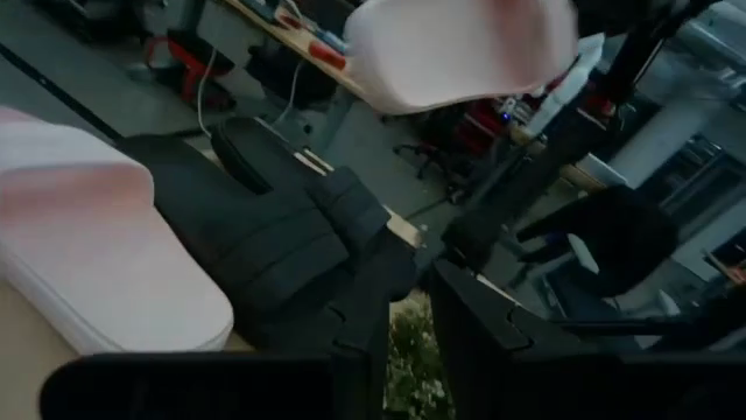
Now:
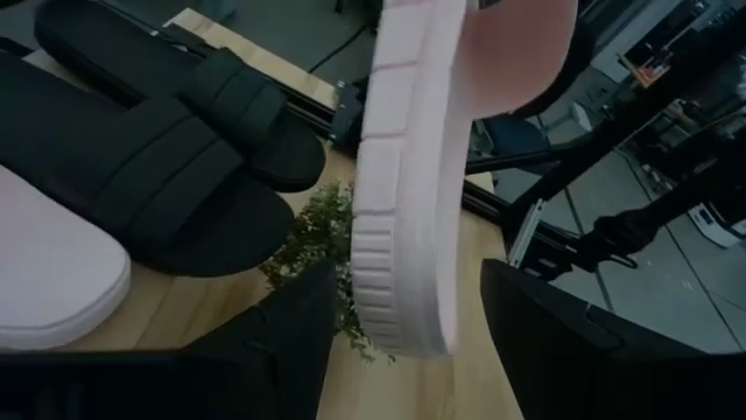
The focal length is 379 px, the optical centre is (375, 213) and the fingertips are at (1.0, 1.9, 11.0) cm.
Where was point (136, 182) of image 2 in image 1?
[260, 250]
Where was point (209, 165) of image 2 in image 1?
[321, 251]
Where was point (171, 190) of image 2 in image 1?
[286, 264]
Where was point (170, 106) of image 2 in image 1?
[300, 196]
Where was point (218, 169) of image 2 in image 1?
[329, 257]
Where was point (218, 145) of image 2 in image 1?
[331, 237]
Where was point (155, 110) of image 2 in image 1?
[288, 196]
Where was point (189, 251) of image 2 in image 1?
[284, 328]
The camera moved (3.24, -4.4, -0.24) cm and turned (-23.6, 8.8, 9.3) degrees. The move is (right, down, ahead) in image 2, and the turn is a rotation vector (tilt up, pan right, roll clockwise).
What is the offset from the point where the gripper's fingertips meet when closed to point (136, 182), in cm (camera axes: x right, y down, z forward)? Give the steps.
Same point in image 1: (260, 250)
Lens distortion: small
With the camera's turn undone = (260, 250) rotated by (23.6, -8.8, -9.3) degrees = (182, 113)
Parallax in y = 113 − 182 = -69 px
Pixels from centre = 113 − 213 = -100 px
Depth = (focal length × move down − pixels from centre × move ahead) ÷ parallax = (379 × (-4.4) − (-100) × (-0.24)) ÷ (-69) = (-1667.6 − 24) ÷ (-69) = -1691.6 ÷ (-69) = 24.5 cm
Right of the camera ≈ -15.6 cm
Down from the camera ≈ -2.0 cm
From the fingertips = (right, down, depth) − fingertips = (-15.6, -2.0, 24.5) − (1.0, 1.9, 11.0) = (-16.6, -3.9, 13.5) cm
If I closed now, would that point be between the fingertips? no
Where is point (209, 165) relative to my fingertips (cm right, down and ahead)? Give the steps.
Same point in image 1: (321, 251)
Lens distortion: small
With the camera's turn undone = (321, 251) rotated by (23.6, -8.8, -9.3) degrees = (250, 104)
Parallax in y = 104 − 165 = -61 px
Pixels from centre = 104 − 213 = -109 px
Depth = (focal length × move down − pixels from centre × move ahead) ÷ parallax = (379 × (-4.4) − (-109) × (-0.24)) ÷ (-61) = (-1667.6 − 26.16) ÷ (-61) = -1693.76 ÷ (-61) = 27.8 cm
Right of the camera = (x − centre x) × depth ÷ focal length = (209 − 375) × 27.8 ÷ 379 = -12.2 cm
Down from the camera = (y − centre y) × depth ÷ focal length = (165 − 213) × 27.8 ÷ 379 = -3.5 cm
From the fingertips = (right, down, depth) − fingertips = (-12.2, -3.5, 27.8) − (1.0, 1.9, 11.0) = (-13.2, -5.4, 16.8) cm
If I closed now, would that point be between the fingertips? no
